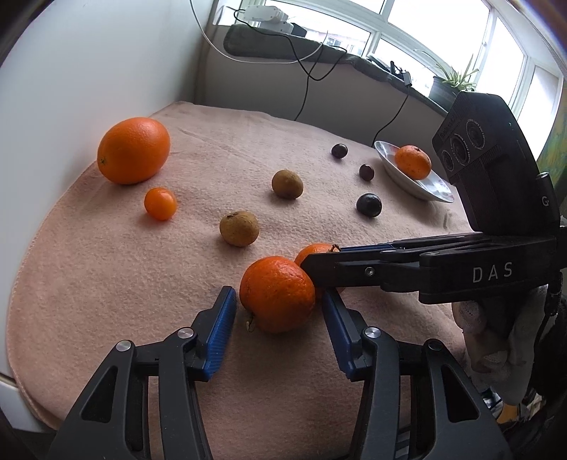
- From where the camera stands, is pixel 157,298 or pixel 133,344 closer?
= pixel 133,344
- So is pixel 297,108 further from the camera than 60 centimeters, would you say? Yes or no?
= no
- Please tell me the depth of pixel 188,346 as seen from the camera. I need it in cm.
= 6.9
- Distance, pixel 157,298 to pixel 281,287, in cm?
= 7.2
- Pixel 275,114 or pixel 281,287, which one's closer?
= pixel 281,287
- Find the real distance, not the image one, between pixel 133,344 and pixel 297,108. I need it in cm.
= 55.7
